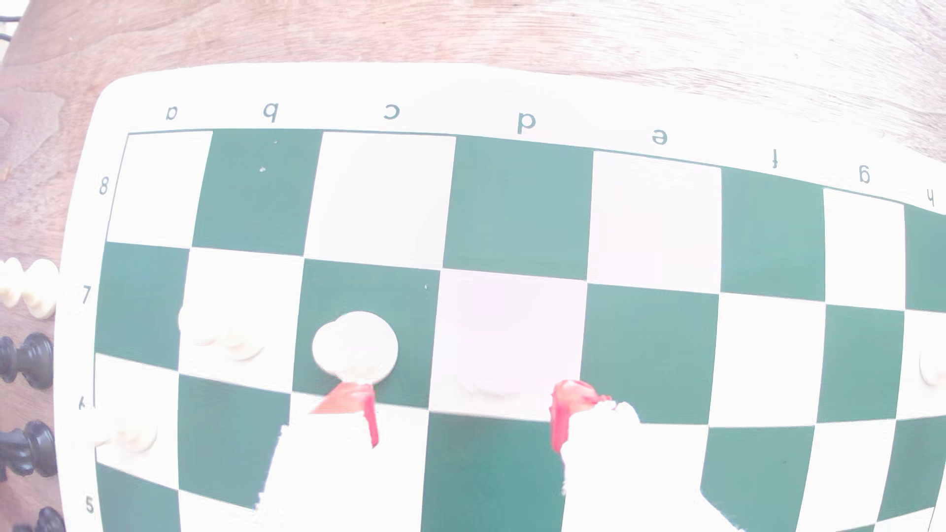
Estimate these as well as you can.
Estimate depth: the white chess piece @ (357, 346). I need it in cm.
14.2 centimeters
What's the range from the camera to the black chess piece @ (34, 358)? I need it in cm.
14.2 centimeters
